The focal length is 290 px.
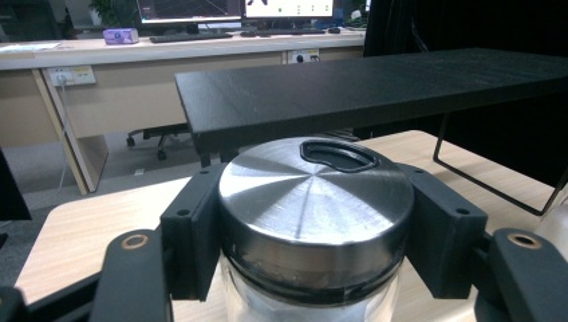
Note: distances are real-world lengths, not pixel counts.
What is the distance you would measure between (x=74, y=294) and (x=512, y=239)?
0.306 feet

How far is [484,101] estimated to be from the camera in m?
0.259

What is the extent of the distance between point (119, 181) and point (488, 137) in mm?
1998

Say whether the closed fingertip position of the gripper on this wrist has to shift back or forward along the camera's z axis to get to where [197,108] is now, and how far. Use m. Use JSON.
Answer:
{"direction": "forward", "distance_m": 0.102}

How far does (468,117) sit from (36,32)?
348.5cm

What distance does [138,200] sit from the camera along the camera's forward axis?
0.489 metres

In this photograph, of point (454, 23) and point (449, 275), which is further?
point (454, 23)

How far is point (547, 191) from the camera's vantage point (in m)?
0.505

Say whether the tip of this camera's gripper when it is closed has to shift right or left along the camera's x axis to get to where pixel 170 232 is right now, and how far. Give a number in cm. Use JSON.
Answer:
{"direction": "left", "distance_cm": 3.6}

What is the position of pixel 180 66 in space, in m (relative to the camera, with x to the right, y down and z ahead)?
(-0.527, -0.488, 1.485)

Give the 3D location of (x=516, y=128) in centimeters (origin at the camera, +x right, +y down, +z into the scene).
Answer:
(98.6, -14.3, 122.2)

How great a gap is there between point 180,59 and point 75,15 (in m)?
2.777

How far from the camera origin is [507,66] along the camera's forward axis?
34.2 centimetres

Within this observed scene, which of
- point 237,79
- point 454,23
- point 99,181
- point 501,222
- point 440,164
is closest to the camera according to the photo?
point 237,79

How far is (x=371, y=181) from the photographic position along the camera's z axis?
0.084 metres

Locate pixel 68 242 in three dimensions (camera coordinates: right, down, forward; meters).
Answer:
(-0.300, 0.112, 0.404)

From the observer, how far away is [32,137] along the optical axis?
4.531 ft

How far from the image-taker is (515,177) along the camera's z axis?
1.789 feet

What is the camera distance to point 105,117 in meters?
1.471

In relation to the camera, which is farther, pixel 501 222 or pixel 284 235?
pixel 501 222

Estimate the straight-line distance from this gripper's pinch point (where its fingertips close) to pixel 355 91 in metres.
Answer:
0.163

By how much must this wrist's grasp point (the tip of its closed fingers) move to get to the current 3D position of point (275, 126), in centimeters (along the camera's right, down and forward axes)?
(-1.5, -3.1, 8.0)

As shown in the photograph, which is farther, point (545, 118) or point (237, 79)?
point (545, 118)

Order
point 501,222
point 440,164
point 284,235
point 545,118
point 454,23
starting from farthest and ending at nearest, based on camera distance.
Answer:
1. point 454,23
2. point 545,118
3. point 440,164
4. point 501,222
5. point 284,235

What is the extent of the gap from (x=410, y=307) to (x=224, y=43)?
59.04 inches

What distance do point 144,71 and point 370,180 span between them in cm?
159.0

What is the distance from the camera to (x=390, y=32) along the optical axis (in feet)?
4.898
